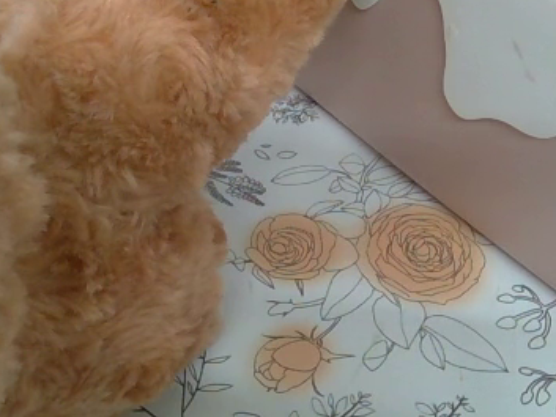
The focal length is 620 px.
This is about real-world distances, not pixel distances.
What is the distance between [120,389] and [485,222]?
0.391 ft

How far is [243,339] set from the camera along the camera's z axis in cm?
17.6

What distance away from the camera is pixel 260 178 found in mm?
213

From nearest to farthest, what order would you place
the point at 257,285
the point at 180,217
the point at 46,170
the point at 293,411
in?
the point at 46,170 → the point at 180,217 → the point at 293,411 → the point at 257,285

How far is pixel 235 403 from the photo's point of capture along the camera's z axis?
0.164 meters

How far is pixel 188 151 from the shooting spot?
125 millimetres

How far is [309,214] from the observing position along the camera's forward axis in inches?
8.03

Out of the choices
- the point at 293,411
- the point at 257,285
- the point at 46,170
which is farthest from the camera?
the point at 257,285

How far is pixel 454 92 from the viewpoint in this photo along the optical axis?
0.555 ft

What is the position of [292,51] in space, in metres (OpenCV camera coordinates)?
(0.003, -0.035, 0.138)

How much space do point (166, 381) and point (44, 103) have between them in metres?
0.069

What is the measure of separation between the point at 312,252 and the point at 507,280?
2.37 inches

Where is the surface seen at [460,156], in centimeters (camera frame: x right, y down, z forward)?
(5.3, -1.5, 18.2)

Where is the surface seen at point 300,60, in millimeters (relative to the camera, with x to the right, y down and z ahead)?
(5, -34, 143)

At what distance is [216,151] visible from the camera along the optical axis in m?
0.131

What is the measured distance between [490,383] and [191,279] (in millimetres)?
90

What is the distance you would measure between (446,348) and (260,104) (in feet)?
0.295

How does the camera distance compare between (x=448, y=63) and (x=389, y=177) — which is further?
(x=389, y=177)

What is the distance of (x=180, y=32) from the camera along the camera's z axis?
119mm

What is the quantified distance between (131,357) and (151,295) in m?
0.016

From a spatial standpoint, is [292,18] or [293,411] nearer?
[292,18]

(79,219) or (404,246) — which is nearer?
(79,219)

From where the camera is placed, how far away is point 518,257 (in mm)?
187
